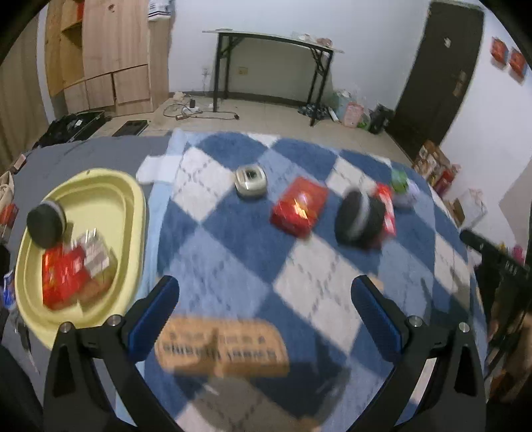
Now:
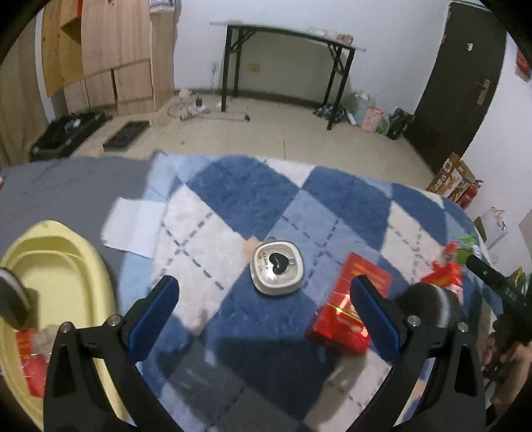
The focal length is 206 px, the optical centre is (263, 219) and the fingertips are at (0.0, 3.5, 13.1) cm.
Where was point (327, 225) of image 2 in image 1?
[285, 165]
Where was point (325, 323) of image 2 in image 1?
[280, 209]
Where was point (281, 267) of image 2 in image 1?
[251, 176]
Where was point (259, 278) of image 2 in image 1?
[239, 182]
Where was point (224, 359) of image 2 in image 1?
[216, 236]
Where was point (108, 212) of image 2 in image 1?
[140, 163]
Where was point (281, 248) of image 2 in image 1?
[252, 168]
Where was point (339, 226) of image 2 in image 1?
[294, 167]
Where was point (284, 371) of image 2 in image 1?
[256, 246]
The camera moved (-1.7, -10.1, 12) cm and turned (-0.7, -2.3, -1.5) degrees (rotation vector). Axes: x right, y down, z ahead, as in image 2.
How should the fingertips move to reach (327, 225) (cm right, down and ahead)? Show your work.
Match in image 1: (285, 165)
Lens distortion: small
With the camera's turn undone = (285, 165) rotated by (0.7, 2.3, 1.5) degrees = (295, 163)
Shift in y = 163 - 225 = -62 px
Pixels from centre = 163 - 219 = -56 px
Depth = (focal length × move down - pixels from centre × move ahead) / shift = (206 × (-10.1) - (-56) × 12) / (-62) = (-2080.6 - (-672)) / (-62) = -1408.6 / (-62) = 22.7 cm
Right of the camera ≈ 7.2 cm
Down from the camera ≈ 0.7 cm
Offset = (right, down, depth) - fingertips = (7.2, 0.7, 22.7) - (0.0, 3.5, 13.1) = (7.2, -2.8, 9.6) cm
If I closed now, would that point be between the fingertips? no
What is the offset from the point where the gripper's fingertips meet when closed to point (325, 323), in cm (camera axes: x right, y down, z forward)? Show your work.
Match in image 1: (280, 209)
Lens distortion: too large to triangulate
Estimated depth ≈ 14.3 cm
Right of the camera ≈ 4.9 cm
Down from the camera ≈ 8.3 cm
Offset = (right, down, depth) - fingertips = (4.9, 8.3, 14.3) - (0.0, 3.5, 13.1) = (4.9, 4.8, 1.2) cm
If I closed now, would that point be between the fingertips? no
